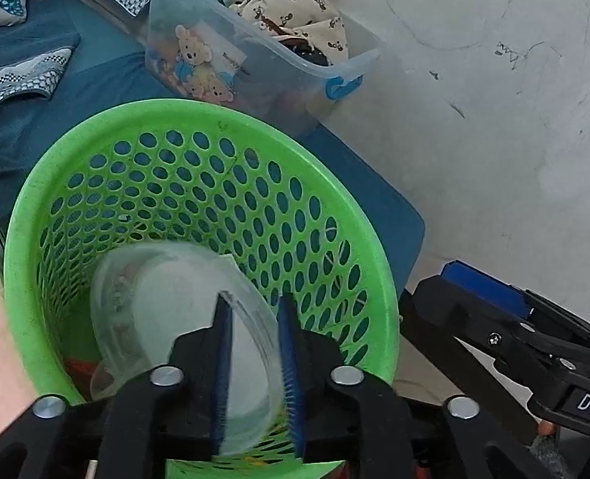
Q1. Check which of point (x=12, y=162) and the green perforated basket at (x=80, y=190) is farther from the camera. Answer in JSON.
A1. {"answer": "point (x=12, y=162)"}

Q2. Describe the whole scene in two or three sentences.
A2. A round green plastic basket full of holes sits in the middle of the view, with a cloudy translucent container inside it and black gripper parts in front. Behind it, a clear plastic bin with a cartoon bear picture holds patterned fabric and rests on a dark blue surface. A scuffed pale wall is on the right.

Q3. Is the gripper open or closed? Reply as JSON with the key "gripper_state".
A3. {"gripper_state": "open"}

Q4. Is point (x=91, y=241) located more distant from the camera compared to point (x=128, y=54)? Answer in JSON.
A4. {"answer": false}

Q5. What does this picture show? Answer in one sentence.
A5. A black gripper is positioned over a green perforated plastic basket that has a translucent plastic container inside it.

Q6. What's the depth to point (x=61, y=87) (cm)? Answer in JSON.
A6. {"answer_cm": 59.8}

